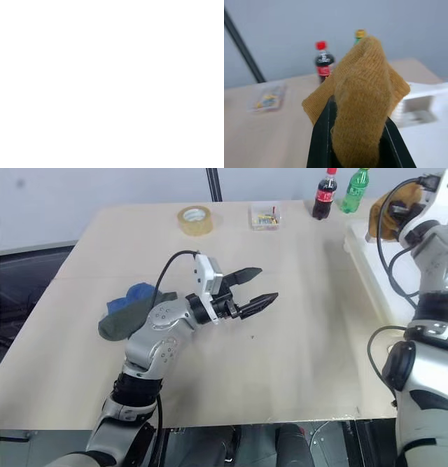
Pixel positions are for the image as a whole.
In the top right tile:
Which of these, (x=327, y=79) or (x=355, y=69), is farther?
(x=327, y=79)

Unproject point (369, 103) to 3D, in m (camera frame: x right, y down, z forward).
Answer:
(0.015, 0.008, 0.056)

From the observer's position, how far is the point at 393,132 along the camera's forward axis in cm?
6.1

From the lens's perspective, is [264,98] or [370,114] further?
[264,98]

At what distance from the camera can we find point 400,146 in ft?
0.181

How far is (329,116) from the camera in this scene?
69 millimetres

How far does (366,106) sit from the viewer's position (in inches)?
2.19

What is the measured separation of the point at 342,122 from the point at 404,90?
59 millimetres

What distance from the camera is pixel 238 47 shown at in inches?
25.81

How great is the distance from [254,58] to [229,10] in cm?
22.1

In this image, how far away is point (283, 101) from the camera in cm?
44.6

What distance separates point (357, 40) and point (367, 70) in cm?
36.7

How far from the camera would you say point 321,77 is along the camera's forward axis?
0.418 m

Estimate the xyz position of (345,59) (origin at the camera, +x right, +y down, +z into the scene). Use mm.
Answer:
(9, -18, 103)

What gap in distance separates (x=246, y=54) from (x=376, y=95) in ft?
2.573

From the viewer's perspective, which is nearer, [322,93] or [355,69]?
[355,69]

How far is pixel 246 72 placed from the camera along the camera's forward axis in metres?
0.726
